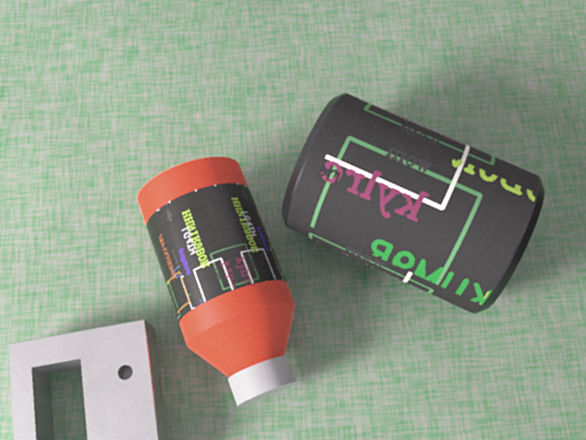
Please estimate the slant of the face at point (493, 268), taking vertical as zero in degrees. ~50 degrees
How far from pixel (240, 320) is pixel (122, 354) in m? ~0.065m
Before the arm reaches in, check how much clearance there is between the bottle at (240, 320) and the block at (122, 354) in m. ~0.015m
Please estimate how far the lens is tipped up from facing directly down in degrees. ~18 degrees
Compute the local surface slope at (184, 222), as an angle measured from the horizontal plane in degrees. ~18 degrees
